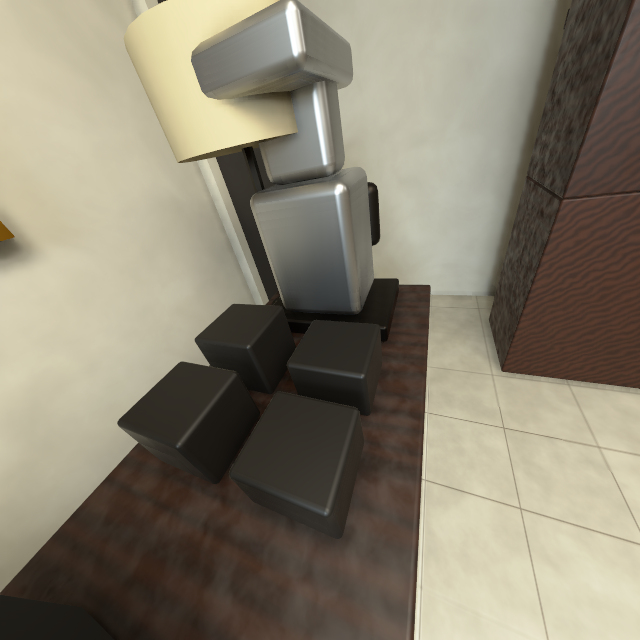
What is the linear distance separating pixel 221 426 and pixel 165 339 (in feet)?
3.019

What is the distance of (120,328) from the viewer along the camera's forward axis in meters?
1.016

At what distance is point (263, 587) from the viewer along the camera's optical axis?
1.182 ft

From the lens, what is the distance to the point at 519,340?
4.652 feet

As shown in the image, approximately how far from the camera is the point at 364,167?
1987 mm

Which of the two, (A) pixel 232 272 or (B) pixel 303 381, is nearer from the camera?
(B) pixel 303 381

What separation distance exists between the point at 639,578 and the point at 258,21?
1879mm

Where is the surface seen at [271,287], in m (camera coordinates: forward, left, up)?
(1.883, 0.377, 0.253)

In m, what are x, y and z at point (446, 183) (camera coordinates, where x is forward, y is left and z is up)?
(1.860, -0.970, 1.047)

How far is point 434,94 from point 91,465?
271.9 centimetres

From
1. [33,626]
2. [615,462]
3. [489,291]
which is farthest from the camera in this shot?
[489,291]

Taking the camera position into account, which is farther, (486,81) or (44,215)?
(486,81)

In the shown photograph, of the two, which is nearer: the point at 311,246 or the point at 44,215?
the point at 311,246

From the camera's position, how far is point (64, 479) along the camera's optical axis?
884 mm

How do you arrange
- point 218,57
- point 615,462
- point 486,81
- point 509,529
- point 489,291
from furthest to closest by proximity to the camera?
1. point 489,291
2. point 486,81
3. point 615,462
4. point 509,529
5. point 218,57

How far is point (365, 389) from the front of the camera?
1.598 ft

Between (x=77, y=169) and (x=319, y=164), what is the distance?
0.923 meters

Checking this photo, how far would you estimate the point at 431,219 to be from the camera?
2043 mm

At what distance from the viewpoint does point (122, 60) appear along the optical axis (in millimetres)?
963

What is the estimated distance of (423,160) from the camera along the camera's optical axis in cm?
182.5

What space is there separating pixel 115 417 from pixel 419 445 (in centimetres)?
120.0

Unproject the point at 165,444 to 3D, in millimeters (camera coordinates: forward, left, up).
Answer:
(412, 262, -211)

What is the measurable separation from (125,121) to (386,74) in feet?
5.313
